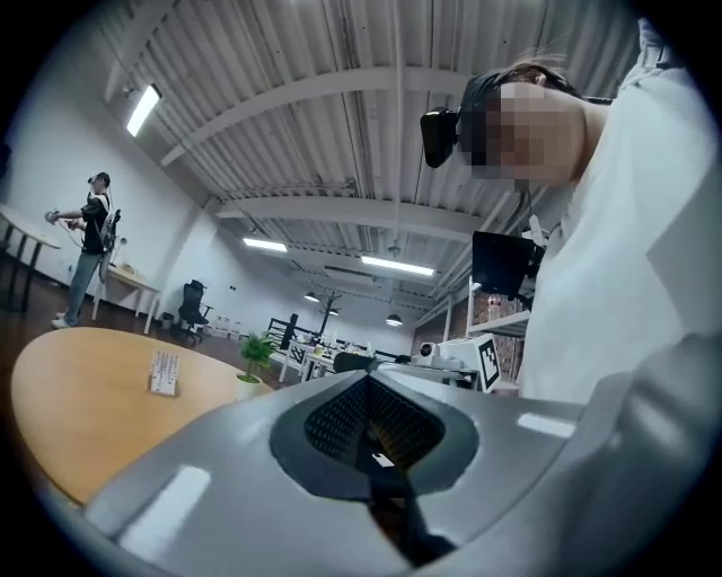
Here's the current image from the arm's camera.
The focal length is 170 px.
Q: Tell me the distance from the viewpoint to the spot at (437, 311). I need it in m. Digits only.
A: 4.8
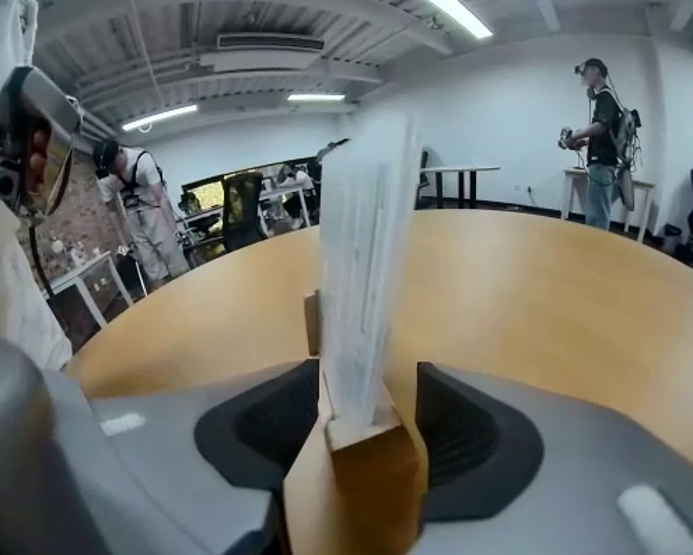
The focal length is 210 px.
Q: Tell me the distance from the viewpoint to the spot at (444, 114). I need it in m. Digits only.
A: 3.0
